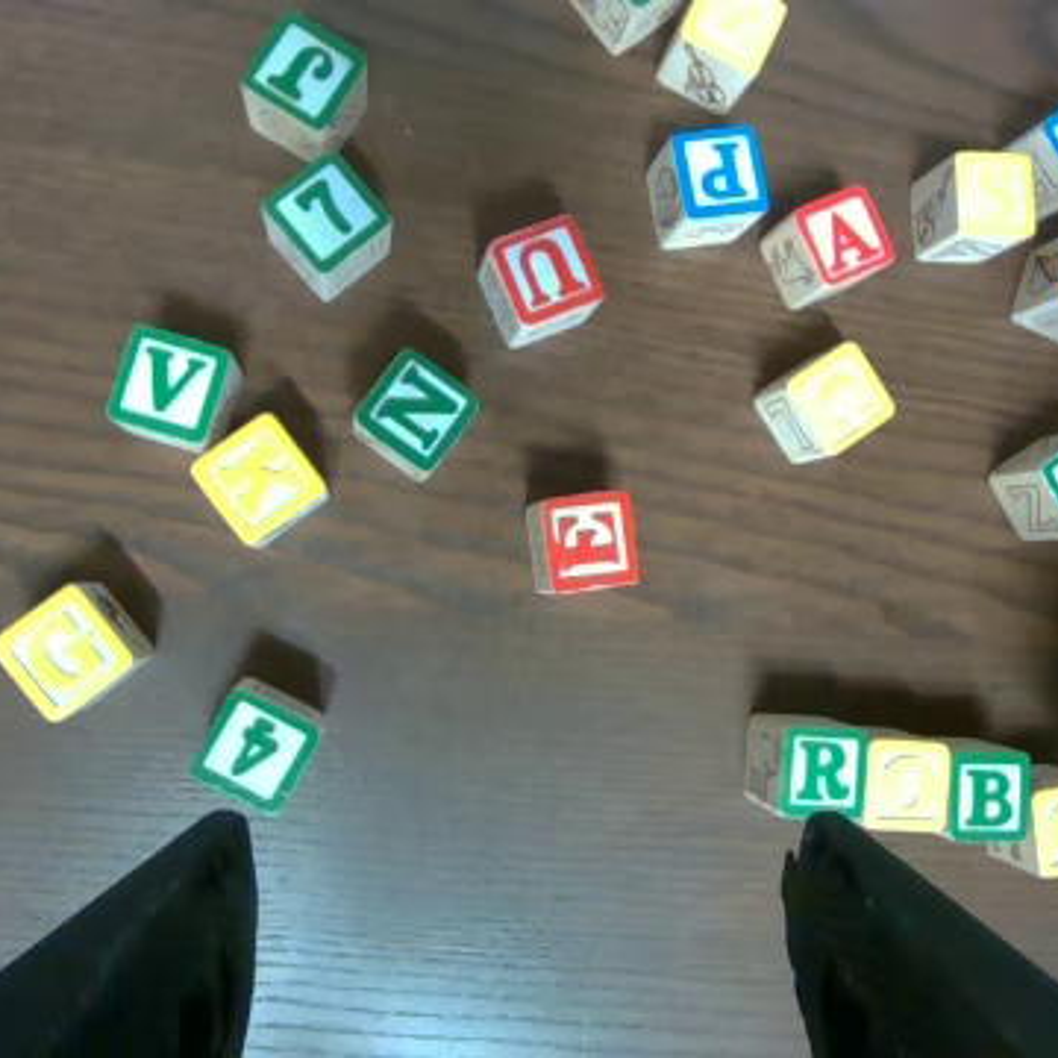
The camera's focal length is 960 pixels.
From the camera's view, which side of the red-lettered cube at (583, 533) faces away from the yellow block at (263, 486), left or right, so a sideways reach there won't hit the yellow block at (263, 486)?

right

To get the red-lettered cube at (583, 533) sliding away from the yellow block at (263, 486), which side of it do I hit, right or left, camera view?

left

